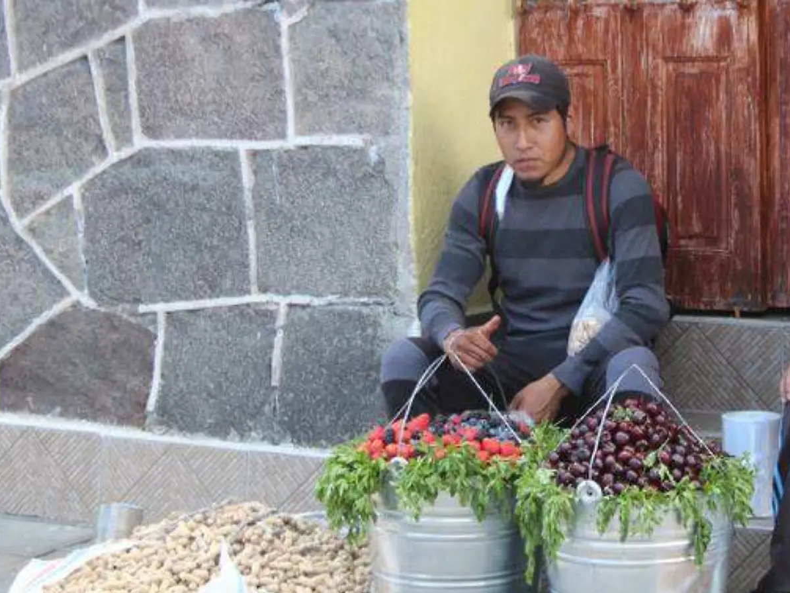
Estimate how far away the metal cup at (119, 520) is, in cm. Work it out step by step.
Opposite edges: (95, 522), (142, 522)
Real size ≈ 14.1 cm
Size in pixels = 142 − 95 = 47 px
Focal length ≈ 1900 px
Depth = focal length × real size ÷ size in pixels = 1900 × 14.1 ÷ 47 = 570.0 cm
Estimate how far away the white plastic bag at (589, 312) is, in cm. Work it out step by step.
Opposite edges: (611, 261), (567, 354)
Real size ≈ 30.8 cm
Size in pixels = √((611 − 567)² + (354 − 261)²) = 103 px
Depth = focal length × real size ÷ size in pixels = 1900 × 30.8 ÷ 103 = 568.2 cm
